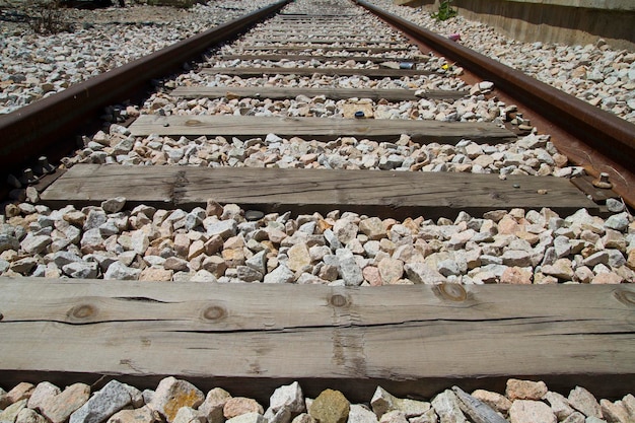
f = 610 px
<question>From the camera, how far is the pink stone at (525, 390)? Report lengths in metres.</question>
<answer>approximately 0.883 meters</answer>
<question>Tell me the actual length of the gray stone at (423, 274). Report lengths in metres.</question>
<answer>approximately 0.081 meters</answer>
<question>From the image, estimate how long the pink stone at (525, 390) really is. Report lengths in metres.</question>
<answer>approximately 0.062 meters</answer>
